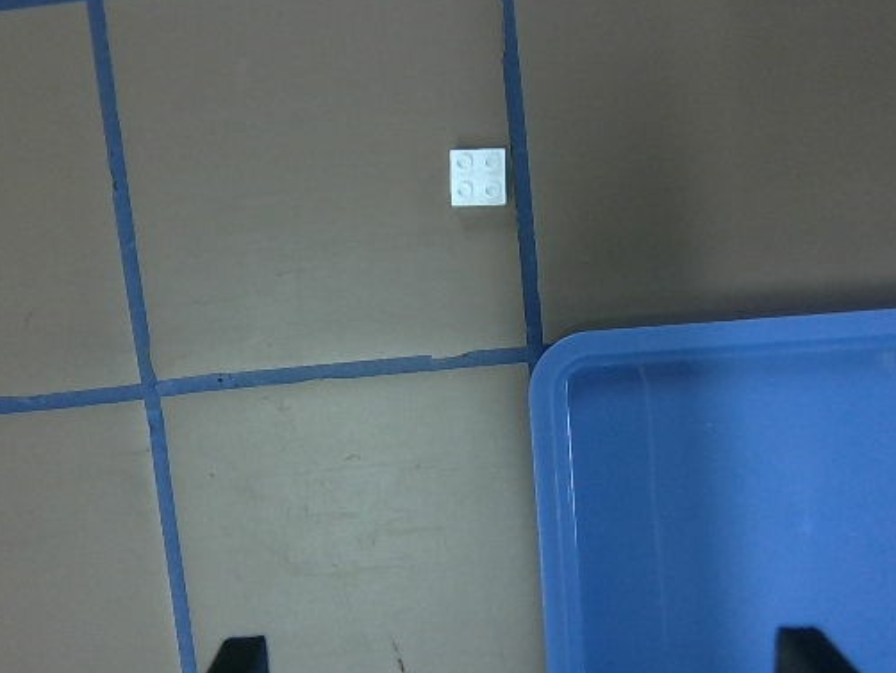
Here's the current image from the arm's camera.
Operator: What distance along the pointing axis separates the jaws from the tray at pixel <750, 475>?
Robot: Approx. 34 cm.
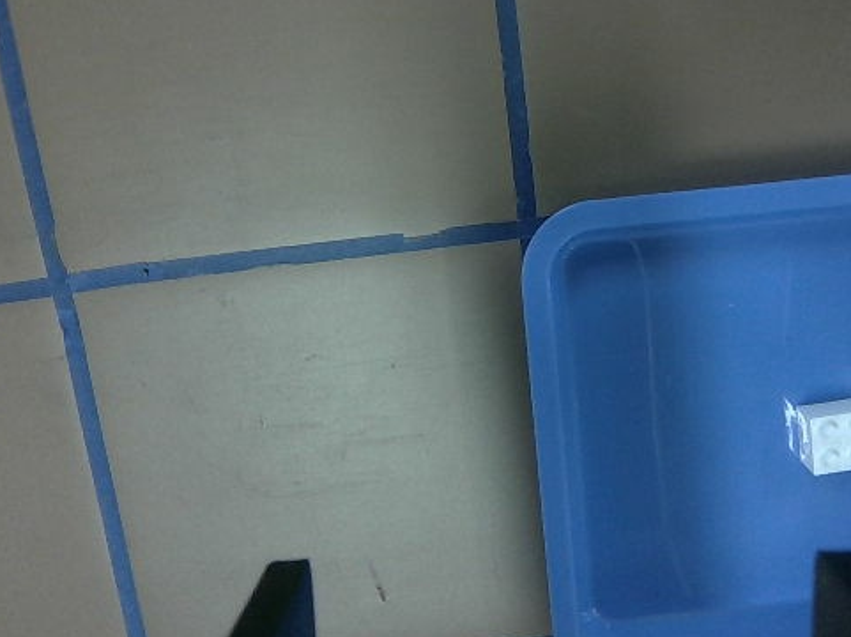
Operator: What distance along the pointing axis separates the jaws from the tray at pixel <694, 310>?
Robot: Approx. 27 cm.
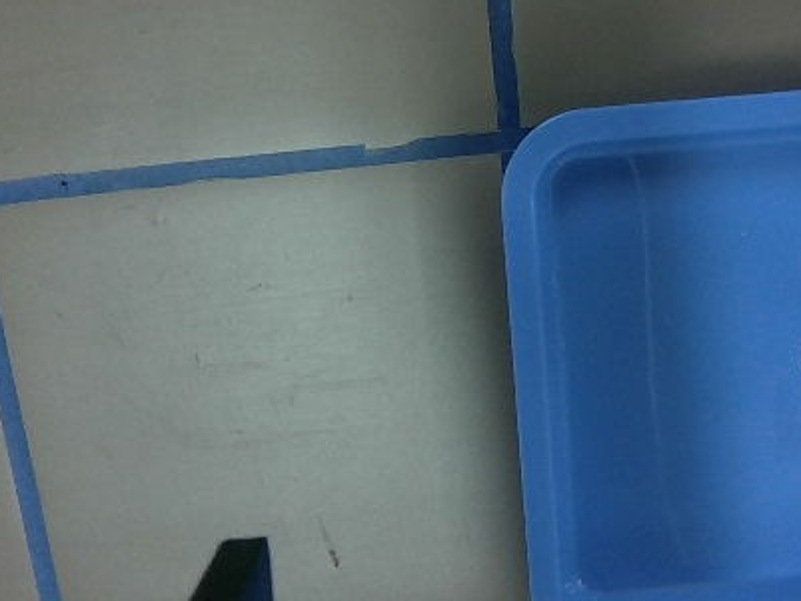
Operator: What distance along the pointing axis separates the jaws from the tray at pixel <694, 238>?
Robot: Approx. 26 cm.
